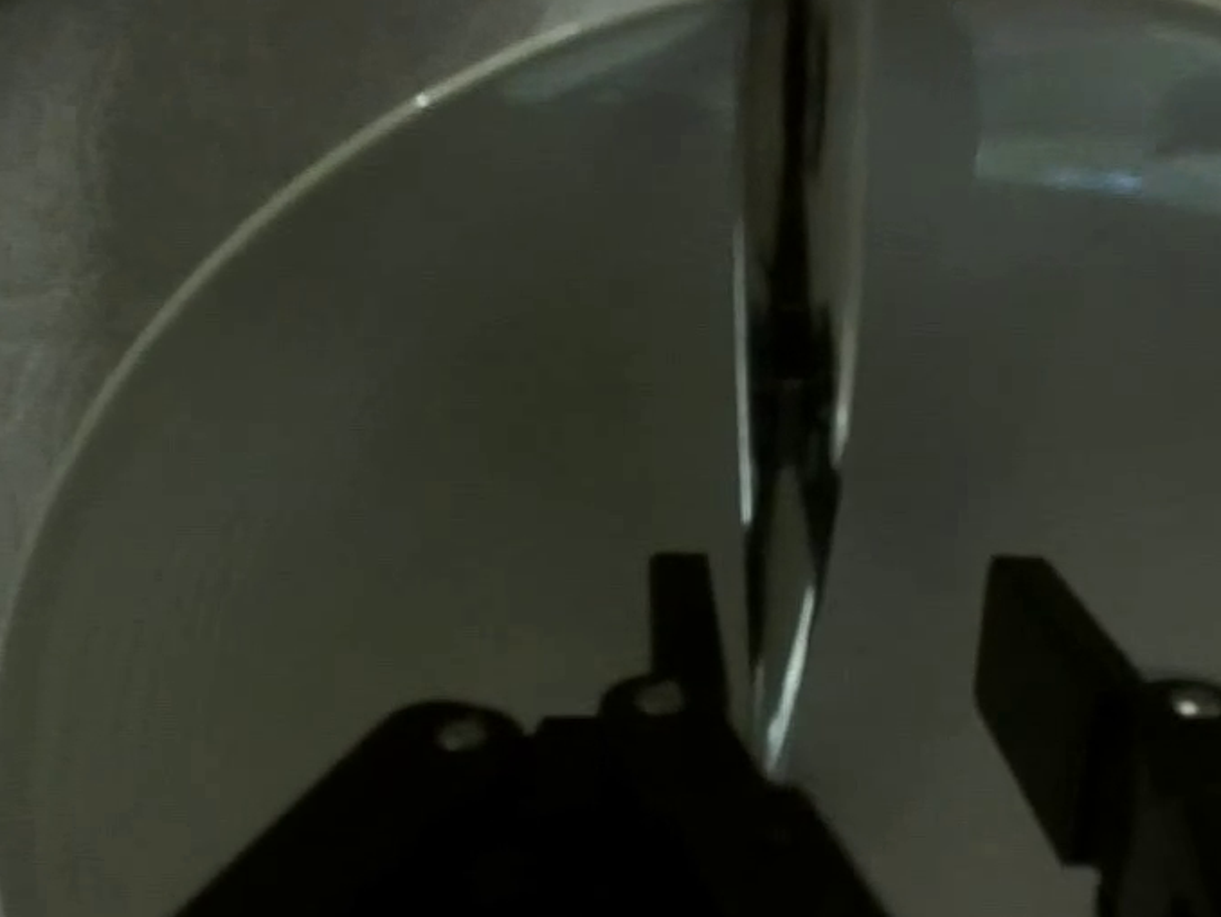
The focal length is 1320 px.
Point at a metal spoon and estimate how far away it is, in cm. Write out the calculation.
Pixel: (822, 218)
Opposite edges: (736, 303), (857, 310)
Size in pixels = √((857 − 736)² + (310 − 303)²) = 121 px
Actual size ≈ 1.4 cm
Distance = focal length × actual size ÷ size in pixels = 1320 × 1.4 ÷ 121 = 15.3 cm
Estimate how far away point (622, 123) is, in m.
0.138
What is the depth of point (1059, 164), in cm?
14.4
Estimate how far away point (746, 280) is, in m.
0.147
